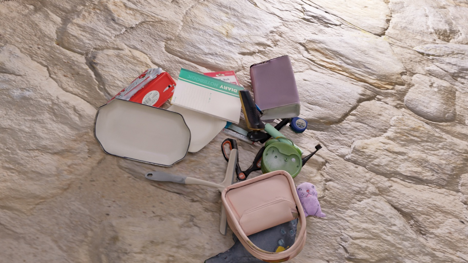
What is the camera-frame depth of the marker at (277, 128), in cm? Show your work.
Edge pixels: (260, 142), (289, 118)
Actual size across the line of sight ≈ 12.3 cm
Size in the image = sqrt((289 - 260)^2 + (142 - 118)^2) = 38 px
Focal length ≈ 340 px
Depth = focal length * actual size / size in the image = 340 * 12.3 / 38 = 110.1 cm
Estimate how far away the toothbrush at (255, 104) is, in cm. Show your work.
Edge pixels: (245, 89), (262, 114)
Actual size across the line of sight ≈ 9.6 cm
Size in the image = sqrt((262 - 245)^2 + (114 - 89)^2) = 30 px
Depth = focal length * actual size / size in the image = 340 * 9.6 / 30 = 108.8 cm
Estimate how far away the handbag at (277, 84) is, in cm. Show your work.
Edge pixels: (270, 59), (282, 118)
Actual size across the line of sight ≈ 19.9 cm
Size in the image = sqrt((282 - 270)^2 + (118 - 59)^2) = 60 px
Depth = focal length * actual size / size in the image = 340 * 19.9 / 60 = 112.8 cm
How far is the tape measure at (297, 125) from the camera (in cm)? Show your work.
Edge pixels: (289, 125), (307, 125)
Actual size across the line of sight ≈ 5.8 cm
Size in the image = 307 - 289 = 18 px
Depth = focal length * actual size / size in the image = 340 * 5.8 / 18 = 109.6 cm
